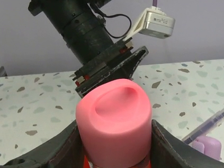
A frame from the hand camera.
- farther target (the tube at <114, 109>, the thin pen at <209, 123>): the thin pen
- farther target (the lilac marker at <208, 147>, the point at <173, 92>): the point at <173, 92>
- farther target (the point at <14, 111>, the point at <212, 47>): the point at <212, 47>
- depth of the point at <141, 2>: 472mm
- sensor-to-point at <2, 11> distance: 471mm
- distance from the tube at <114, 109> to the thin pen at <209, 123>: 112mm
